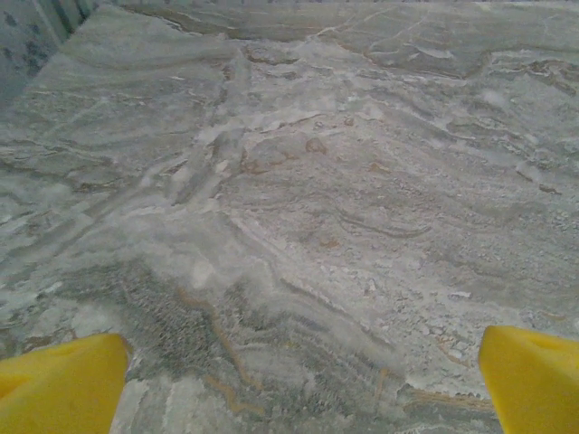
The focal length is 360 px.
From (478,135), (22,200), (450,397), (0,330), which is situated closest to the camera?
(450,397)

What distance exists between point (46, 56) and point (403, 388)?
444 mm

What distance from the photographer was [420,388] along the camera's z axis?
0.14m

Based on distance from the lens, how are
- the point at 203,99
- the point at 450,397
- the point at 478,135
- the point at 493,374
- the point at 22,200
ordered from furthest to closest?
1. the point at 203,99
2. the point at 478,135
3. the point at 22,200
4. the point at 450,397
5. the point at 493,374

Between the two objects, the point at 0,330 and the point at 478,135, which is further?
the point at 478,135

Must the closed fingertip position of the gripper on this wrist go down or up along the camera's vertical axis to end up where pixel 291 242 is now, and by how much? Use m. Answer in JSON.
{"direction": "up", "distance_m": 0.022}

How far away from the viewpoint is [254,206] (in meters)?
0.20

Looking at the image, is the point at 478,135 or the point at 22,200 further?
the point at 478,135

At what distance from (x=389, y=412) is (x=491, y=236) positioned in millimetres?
106

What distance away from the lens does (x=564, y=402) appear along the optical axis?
0.07 metres

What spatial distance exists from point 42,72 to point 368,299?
326mm

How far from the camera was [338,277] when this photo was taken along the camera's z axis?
0.17 metres

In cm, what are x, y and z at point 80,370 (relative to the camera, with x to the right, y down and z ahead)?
(-4.7, 3.3, 7.7)

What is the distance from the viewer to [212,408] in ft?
0.46

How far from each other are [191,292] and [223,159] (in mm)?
92

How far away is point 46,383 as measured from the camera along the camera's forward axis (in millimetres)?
67

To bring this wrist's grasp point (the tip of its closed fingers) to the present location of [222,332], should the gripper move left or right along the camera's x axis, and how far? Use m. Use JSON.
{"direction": "left", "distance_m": 0.033}

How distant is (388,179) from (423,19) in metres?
0.22

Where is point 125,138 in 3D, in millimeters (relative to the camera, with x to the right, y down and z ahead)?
(-116, -54, 242)

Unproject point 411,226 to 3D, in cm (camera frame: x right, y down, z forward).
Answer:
(6.3, 0.5, 19.0)

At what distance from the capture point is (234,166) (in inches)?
8.74

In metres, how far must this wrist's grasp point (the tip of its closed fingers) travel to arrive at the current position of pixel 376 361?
0.07

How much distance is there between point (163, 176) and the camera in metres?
0.22

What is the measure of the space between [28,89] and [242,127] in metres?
0.19

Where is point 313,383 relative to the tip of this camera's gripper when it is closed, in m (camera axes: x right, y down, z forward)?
(0.007, 0.033, 0.051)

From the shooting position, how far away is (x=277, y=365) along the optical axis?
149 millimetres

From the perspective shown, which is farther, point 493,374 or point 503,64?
point 503,64
